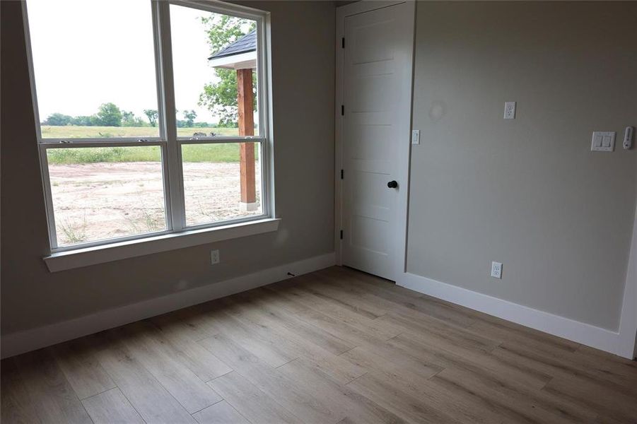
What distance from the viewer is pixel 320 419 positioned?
2.05 meters

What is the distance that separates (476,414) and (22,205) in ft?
9.15

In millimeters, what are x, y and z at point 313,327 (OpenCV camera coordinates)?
(-35, 822, 3023)

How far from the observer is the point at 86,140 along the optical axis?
2.77 meters

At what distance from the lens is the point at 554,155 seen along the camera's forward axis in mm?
2768

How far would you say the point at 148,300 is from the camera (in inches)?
123

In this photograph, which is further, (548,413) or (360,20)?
(360,20)

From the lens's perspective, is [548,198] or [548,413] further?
[548,198]

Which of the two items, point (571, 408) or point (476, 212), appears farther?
point (476, 212)

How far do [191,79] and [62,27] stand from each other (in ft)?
2.83

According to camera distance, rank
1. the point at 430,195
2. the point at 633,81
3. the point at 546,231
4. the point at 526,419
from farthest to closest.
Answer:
the point at 430,195, the point at 546,231, the point at 633,81, the point at 526,419

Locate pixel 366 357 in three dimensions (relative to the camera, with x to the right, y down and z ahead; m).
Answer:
(0.30, 0.89, 2.62)

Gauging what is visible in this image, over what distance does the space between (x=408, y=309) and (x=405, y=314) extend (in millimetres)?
84

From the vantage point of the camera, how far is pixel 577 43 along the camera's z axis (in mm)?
2592

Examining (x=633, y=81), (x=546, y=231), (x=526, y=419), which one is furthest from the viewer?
(x=546, y=231)

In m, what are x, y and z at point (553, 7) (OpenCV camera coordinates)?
(1.47, -1.28, 2.66)

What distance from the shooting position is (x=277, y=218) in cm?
384

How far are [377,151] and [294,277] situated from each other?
1401 mm

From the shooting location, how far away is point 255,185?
3.73 metres

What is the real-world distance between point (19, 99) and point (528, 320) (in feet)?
11.7

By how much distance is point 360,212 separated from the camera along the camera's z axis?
411 cm

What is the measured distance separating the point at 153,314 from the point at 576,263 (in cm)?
296

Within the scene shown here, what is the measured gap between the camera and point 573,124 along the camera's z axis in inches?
105
